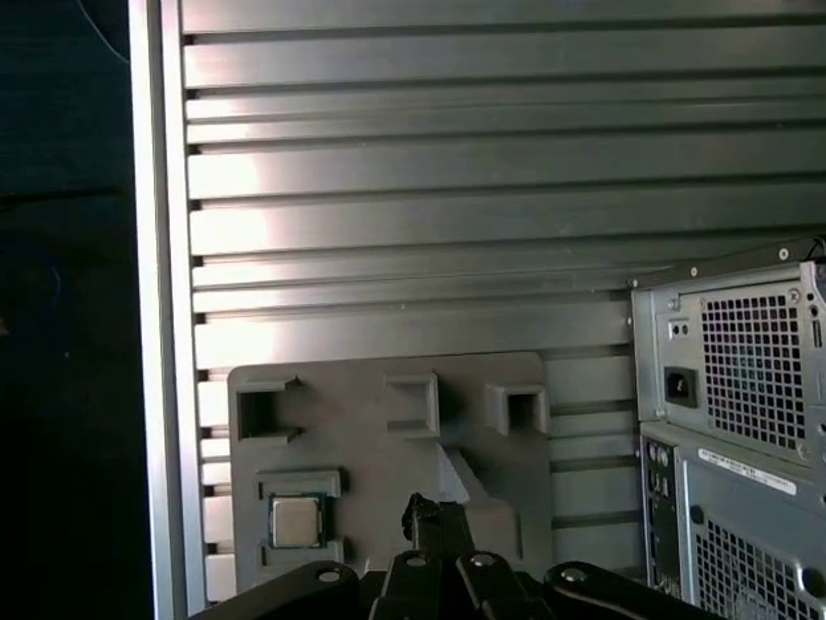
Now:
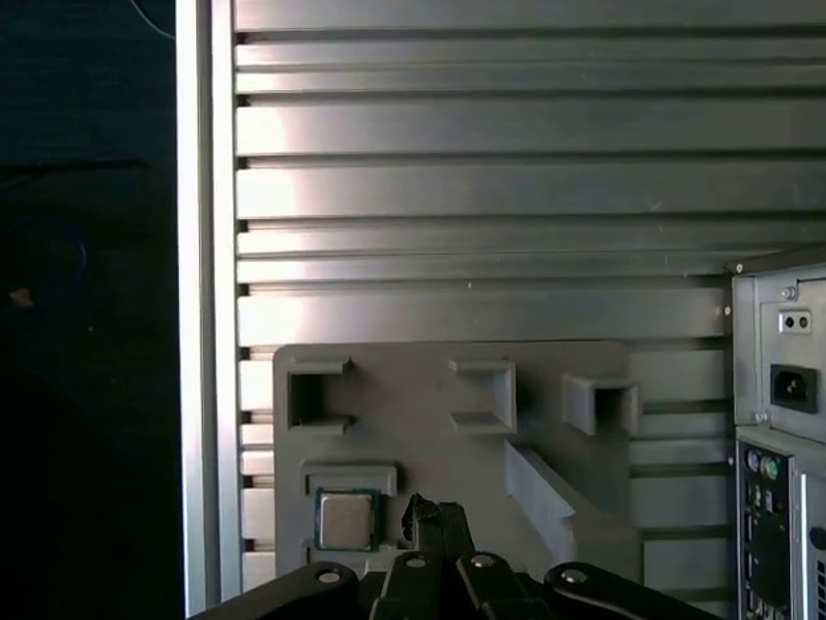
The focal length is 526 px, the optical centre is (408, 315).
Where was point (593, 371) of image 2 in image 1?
[511, 379]
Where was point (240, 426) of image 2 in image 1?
[200, 441]
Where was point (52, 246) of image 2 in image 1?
[26, 274]
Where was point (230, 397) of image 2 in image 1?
[190, 415]
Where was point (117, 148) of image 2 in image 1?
[89, 176]
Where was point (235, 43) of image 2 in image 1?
[185, 98]
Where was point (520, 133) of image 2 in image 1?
[442, 171]
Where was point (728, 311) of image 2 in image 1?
[630, 321]
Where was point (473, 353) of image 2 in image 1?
[407, 367]
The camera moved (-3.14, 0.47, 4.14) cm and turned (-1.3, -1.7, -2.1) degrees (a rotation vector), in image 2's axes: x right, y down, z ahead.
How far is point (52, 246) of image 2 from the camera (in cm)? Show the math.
Match in image 1: (26, 274)
Lens distortion: small
Without the rotation = (26, 274) rotated by (1.3, 1.7, 2.1) degrees = (50, 249)
Parallax in y = 249 - 246 = 3 px, too small to triangulate
Estimated depth ≈ 119.1 cm
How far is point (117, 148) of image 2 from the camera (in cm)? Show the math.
Match in image 1: (89, 176)
Lens distortion: small
Without the rotation = (89, 176) rotated by (1.3, 1.7, 2.1) degrees = (113, 154)
Parallax in y = 154 - 148 = 6 px, too small to triangulate
Estimated depth ≈ 119.2 cm
